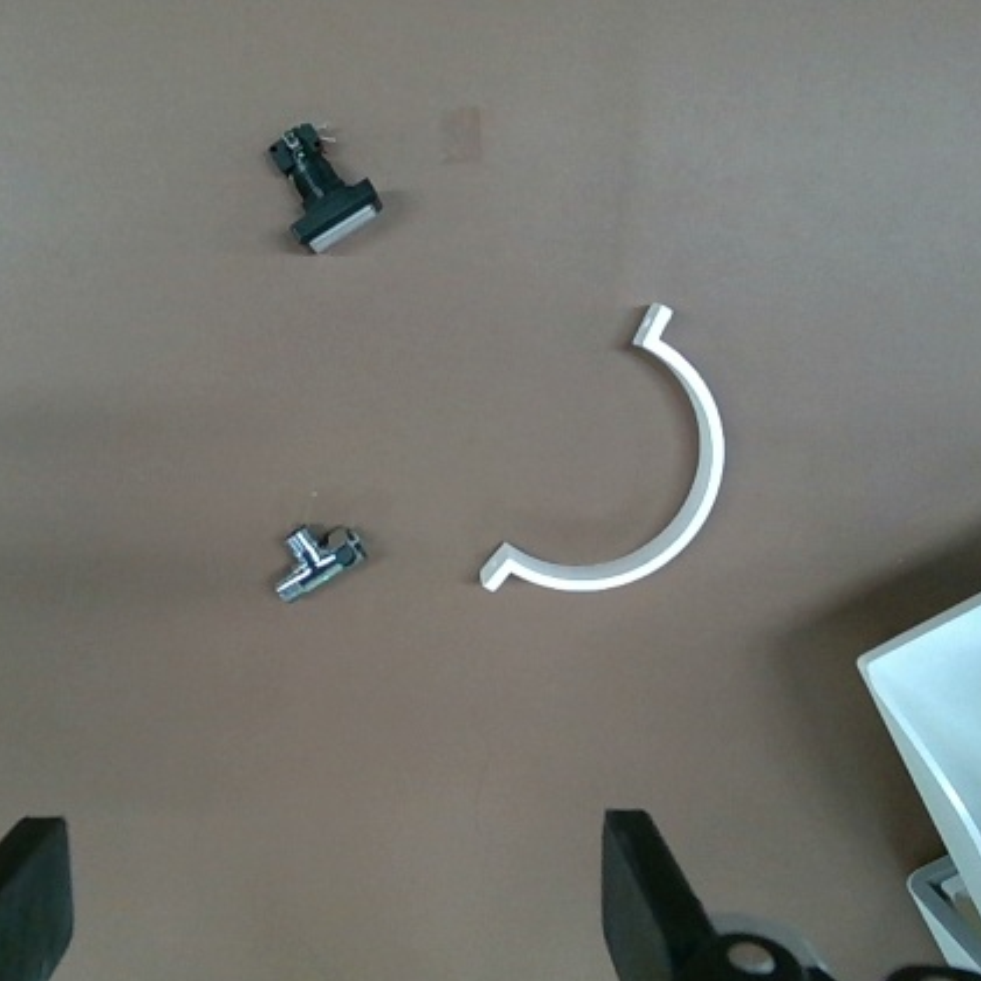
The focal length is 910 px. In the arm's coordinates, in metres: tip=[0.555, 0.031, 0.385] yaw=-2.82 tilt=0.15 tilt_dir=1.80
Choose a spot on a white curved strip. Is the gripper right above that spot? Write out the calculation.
White curved strip: at (565, 576)
Where the gripper would land: (390, 442)
Offset right in the image ≈ 0.105 m
Offset up in the image ≈ -0.081 m
Image right, in the arm's axes = (cos(yaw), sin(yaw)) = (cos(-2.82), sin(-2.82)) = (-0.949, -0.316)
Image up, in the arm's axes = (-sin(yaw), cos(yaw)) = (0.316, -0.949)
Move = offset right × image right + offset up × image up = 0.105 × (-0.949, -0.316) + (-0.081) × (0.316, -0.949) = (-0.125, 0.044) m
Target = tip + move = (0.555, 0.031) + (-0.125, 0.044) = (0.430, 0.075) m
Length of the move = √((-0.125)² + 0.044²) = 0.133 m
Lined up (within 0.02 m)? 0.133 ≥ 0.02, so no
